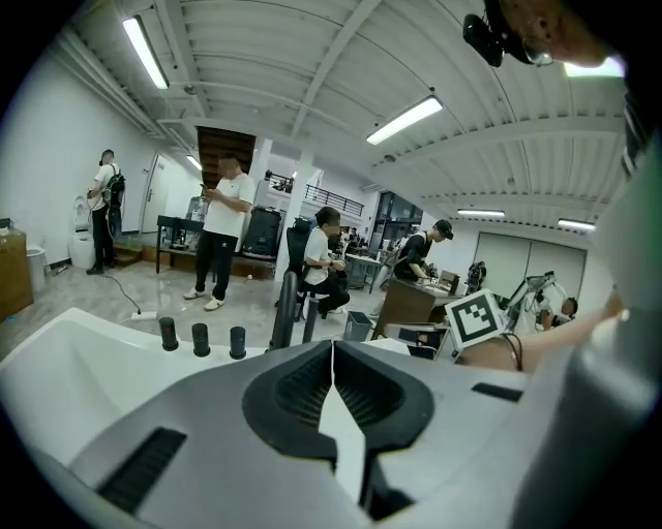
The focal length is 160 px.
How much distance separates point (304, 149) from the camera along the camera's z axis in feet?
8.55

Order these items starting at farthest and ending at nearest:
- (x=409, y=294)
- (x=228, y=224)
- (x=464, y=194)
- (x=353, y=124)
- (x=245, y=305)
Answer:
(x=464, y=194), (x=353, y=124), (x=245, y=305), (x=228, y=224), (x=409, y=294)

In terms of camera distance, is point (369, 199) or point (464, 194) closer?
point (464, 194)

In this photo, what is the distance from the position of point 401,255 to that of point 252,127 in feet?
10.50

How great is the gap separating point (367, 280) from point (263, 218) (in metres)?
2.87

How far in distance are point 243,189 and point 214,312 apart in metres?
1.30

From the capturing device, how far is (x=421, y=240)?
1557mm

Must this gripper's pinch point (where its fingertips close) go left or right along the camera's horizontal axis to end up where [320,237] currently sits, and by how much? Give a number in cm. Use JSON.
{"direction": "left", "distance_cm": 10.1}

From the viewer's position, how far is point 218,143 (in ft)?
7.91

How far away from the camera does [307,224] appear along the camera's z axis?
2082 mm

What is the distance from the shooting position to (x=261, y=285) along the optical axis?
2.50 m

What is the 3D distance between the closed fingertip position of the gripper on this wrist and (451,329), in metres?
0.18

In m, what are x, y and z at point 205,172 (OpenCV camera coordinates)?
(-3.043, -2.229, 2.900)

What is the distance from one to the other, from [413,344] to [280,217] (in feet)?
10.71

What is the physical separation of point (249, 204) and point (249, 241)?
1761mm

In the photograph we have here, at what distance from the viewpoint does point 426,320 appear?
105.3 centimetres

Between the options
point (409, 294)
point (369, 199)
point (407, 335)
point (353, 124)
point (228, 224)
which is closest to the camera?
point (407, 335)

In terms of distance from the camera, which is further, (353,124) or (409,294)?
(353,124)

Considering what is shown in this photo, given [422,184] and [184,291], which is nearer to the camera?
[184,291]

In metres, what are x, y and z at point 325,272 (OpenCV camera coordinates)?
(-0.050, 0.105, 1.717)

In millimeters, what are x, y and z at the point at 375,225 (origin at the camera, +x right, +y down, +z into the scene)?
(1619, -1304, 5281)

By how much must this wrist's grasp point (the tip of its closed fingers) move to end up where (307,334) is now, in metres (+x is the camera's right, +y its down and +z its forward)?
(-0.075, 0.165, 0.340)

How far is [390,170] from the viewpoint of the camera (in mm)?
3184

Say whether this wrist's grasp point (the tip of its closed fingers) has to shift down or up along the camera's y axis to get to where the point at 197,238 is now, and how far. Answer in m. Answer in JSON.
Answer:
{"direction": "up", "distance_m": 0.480}

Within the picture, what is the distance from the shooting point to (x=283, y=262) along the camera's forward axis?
9.490ft

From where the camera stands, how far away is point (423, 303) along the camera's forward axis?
109.5 centimetres

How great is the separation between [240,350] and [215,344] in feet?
3.37
